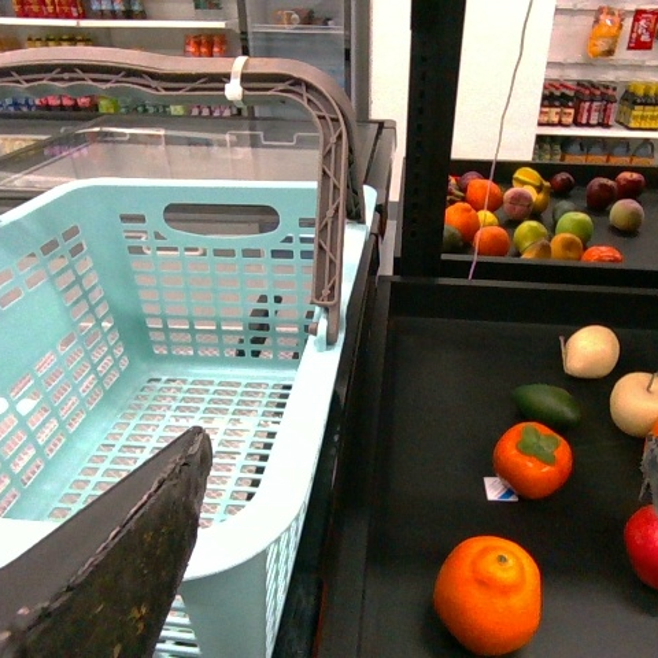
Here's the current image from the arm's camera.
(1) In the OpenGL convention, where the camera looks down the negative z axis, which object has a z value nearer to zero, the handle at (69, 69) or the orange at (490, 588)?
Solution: The handle.
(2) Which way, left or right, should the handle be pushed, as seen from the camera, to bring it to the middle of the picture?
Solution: Right.
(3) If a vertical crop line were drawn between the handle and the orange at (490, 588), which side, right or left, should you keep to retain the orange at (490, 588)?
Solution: Right.
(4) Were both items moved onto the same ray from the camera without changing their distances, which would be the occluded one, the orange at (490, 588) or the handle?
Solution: The orange.
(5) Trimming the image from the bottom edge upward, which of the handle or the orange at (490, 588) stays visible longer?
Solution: The handle.
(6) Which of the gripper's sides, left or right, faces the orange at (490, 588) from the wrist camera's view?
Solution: Right.
